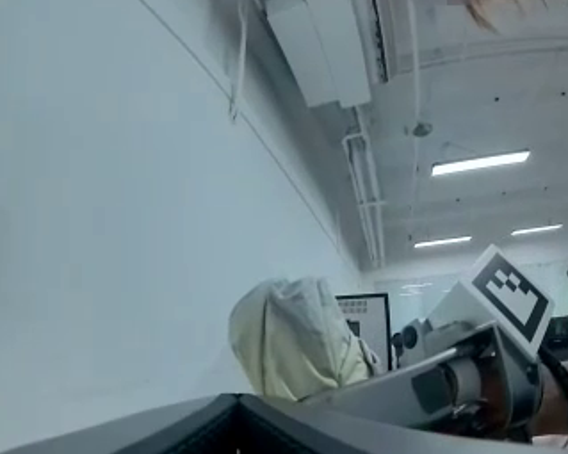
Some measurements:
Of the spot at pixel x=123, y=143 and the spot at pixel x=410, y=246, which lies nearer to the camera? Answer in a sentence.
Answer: For the spot at pixel x=123, y=143 versus the spot at pixel x=410, y=246, closer to the camera is the spot at pixel x=123, y=143.
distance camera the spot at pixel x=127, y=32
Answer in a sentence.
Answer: The distance between the lens and the spot at pixel x=127, y=32 is 64.0 centimeters.
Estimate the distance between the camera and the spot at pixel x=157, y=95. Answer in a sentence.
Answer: The distance between the lens and the spot at pixel x=157, y=95 is 73.6 centimeters.
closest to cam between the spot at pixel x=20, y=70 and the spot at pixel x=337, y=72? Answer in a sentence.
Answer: Looking at the spot at pixel x=20, y=70 and the spot at pixel x=337, y=72, what sits nearer the lens is the spot at pixel x=20, y=70.
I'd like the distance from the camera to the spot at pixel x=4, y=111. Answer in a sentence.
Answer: Seen from the camera, the spot at pixel x=4, y=111 lies at a depth of 30.7 centimeters.
